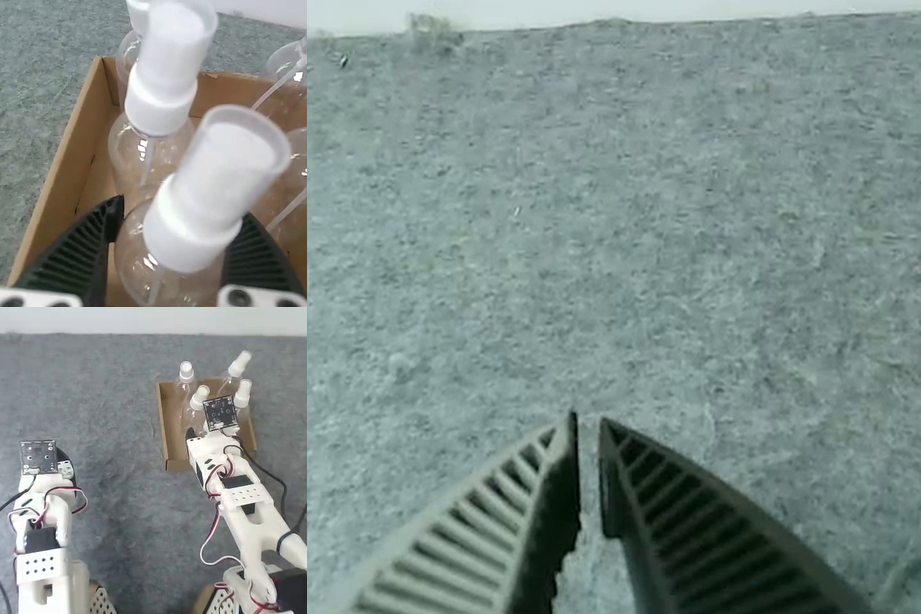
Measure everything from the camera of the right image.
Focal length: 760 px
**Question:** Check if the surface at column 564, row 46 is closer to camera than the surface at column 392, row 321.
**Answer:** no

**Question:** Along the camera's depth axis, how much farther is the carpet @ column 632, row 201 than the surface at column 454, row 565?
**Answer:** 21.3 centimeters

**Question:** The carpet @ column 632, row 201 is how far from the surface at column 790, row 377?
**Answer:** 10.3 centimeters

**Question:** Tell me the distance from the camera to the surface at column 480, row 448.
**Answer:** 23.9 centimeters

